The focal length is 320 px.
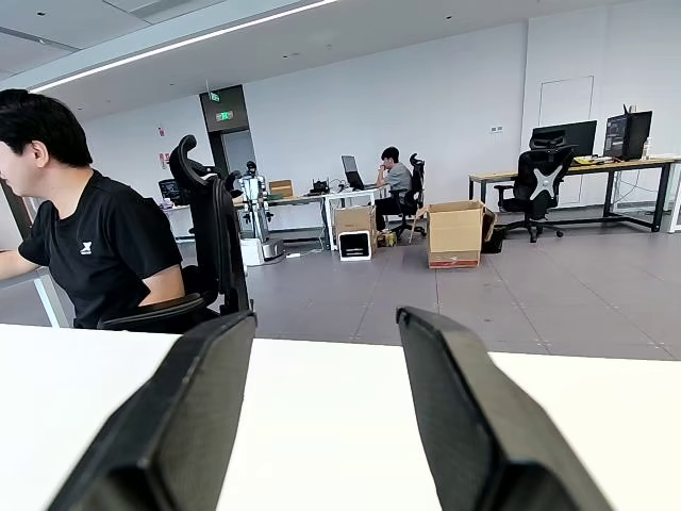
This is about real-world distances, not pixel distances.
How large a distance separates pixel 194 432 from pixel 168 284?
0.95m

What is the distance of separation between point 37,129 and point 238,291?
64.0 centimetres

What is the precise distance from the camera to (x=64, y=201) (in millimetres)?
861

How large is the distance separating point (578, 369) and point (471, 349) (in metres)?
0.32

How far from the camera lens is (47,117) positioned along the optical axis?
2.615 feet

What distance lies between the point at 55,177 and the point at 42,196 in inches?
3.09

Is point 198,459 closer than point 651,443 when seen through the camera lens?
Yes

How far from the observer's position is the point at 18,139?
776 mm

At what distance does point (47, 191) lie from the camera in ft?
2.79

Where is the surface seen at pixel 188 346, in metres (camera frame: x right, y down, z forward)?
(-0.033, 0.015, 0.070)

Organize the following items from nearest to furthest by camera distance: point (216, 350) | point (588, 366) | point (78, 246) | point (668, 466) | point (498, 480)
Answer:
point (498, 480) → point (216, 350) → point (668, 466) → point (588, 366) → point (78, 246)

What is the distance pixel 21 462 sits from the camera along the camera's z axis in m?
0.30

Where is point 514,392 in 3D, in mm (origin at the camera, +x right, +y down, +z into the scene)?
(33, 22, 61)

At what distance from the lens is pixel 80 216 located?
33.47 inches

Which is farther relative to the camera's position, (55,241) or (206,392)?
(55,241)

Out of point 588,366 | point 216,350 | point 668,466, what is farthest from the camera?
point 588,366

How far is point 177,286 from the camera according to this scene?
91.6 cm

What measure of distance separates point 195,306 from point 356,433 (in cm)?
75.3

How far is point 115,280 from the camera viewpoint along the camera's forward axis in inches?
35.23

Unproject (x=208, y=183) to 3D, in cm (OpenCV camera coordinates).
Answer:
(-41.5, -30.0, 102.9)

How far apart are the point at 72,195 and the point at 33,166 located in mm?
102

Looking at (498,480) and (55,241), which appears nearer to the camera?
(498,480)

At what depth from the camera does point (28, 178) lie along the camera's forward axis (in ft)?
2.69
